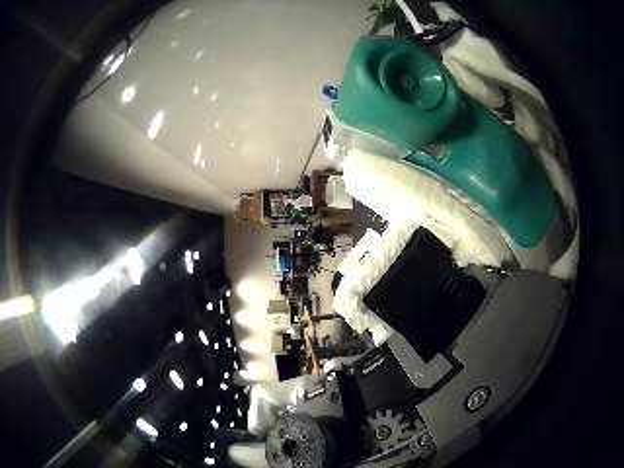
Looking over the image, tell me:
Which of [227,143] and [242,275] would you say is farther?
[242,275]

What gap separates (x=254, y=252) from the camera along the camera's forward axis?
5559mm

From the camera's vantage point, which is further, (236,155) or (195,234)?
(195,234)

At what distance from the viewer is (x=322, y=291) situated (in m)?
3.921

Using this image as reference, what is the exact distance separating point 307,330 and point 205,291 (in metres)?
3.939

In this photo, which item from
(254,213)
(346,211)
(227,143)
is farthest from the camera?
(254,213)

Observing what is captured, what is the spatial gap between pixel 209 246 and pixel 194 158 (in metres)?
4.440

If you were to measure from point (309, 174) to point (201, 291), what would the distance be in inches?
192.41

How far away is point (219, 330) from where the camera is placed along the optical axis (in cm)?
440.0

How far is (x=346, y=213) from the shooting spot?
1.532 meters

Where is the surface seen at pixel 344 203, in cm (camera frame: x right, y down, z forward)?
(28.4, -22.5, 121.7)

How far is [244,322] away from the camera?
524.2 cm

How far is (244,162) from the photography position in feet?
4.528

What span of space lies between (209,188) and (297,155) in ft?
7.289

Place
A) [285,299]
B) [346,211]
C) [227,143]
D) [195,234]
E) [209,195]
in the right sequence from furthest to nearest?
[285,299]
[195,234]
[209,195]
[346,211]
[227,143]

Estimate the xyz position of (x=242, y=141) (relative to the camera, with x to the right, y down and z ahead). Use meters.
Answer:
(-0.540, -0.720, 1.026)

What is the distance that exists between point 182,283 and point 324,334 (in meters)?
4.149

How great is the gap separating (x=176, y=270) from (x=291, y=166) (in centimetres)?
399.0

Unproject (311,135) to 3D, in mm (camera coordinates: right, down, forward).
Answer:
(8, -714, 1003)

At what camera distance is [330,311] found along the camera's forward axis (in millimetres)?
3307

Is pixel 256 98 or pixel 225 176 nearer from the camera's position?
pixel 256 98

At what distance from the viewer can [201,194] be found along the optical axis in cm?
277.4

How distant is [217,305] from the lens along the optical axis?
183.32 inches
